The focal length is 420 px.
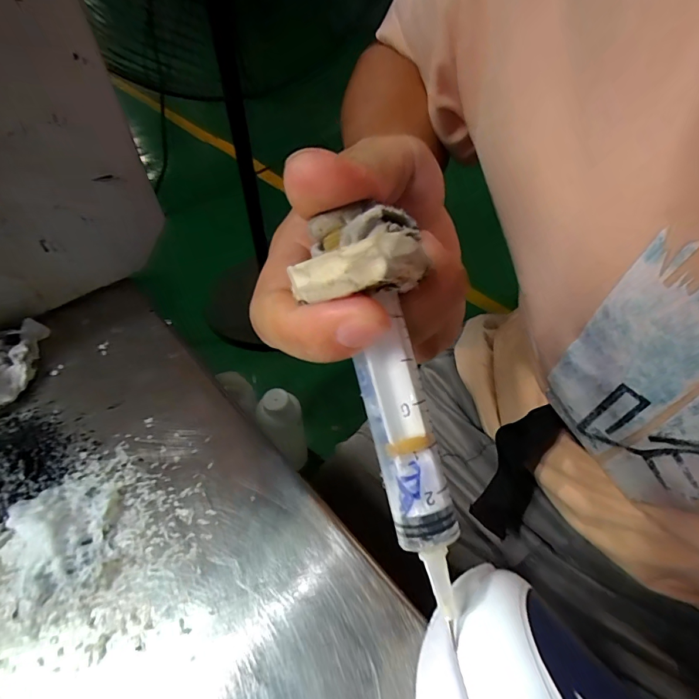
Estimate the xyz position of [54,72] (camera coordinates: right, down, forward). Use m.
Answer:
(-0.159, -0.149, 0.226)

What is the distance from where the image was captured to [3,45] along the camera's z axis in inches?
8.16

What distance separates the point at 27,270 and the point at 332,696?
30.1 cm

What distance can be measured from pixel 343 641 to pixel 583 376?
0.539 feet

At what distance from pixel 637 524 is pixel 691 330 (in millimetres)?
170

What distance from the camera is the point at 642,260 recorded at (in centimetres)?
15.9

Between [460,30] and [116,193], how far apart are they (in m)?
0.23

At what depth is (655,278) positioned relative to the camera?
0.515ft

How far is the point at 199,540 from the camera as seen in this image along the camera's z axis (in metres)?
0.21

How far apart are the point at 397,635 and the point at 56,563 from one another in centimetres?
15.8

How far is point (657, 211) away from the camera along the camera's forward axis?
5.98 inches

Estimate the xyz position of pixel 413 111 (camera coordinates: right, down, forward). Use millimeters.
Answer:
(42, -156, 275)

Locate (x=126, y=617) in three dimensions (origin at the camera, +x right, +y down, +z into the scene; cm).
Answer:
(-9.8, 11.8, 18.6)

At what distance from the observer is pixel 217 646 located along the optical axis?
18.0 centimetres

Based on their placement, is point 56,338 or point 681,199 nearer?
point 681,199

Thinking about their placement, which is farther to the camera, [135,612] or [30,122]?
[30,122]

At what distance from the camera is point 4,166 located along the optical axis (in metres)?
0.24

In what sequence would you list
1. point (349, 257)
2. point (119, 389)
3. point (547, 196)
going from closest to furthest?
point (349, 257)
point (547, 196)
point (119, 389)

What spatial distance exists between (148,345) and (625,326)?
0.908 feet

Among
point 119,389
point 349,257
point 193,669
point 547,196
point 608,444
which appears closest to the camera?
point 349,257

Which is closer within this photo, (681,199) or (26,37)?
(681,199)

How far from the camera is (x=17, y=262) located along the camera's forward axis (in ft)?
0.88

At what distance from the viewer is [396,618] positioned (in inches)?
7.43
